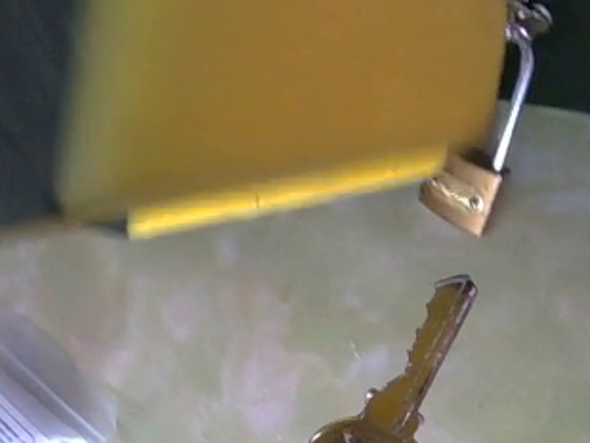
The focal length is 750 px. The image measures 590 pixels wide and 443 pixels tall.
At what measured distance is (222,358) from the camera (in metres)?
0.29

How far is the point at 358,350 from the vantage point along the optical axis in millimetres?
271

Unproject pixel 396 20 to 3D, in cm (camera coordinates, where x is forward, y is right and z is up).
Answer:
(5.8, 0.8, 1.6)

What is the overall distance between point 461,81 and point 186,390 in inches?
9.65

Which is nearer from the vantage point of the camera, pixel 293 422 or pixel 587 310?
pixel 587 310

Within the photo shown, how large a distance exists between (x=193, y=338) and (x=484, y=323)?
11.5 cm

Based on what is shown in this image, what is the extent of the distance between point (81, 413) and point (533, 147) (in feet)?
0.68

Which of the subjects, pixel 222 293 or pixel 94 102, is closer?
pixel 94 102

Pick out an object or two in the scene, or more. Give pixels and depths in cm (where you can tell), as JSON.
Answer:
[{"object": "key", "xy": [405, 382]}, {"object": "padlock", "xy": [468, 193], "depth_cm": 26.0}]

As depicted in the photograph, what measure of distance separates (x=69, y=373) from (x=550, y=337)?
0.19 m

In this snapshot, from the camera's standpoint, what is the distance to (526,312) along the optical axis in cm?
25.3

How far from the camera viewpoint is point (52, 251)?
1.133 ft

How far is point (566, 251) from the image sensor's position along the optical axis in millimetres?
256

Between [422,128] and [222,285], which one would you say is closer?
[422,128]

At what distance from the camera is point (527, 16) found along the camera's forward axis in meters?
0.23

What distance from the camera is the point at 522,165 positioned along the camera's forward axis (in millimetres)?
276

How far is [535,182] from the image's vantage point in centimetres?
27.1

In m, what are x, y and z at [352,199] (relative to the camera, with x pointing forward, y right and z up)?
(0.298, 0.023, 0.009)
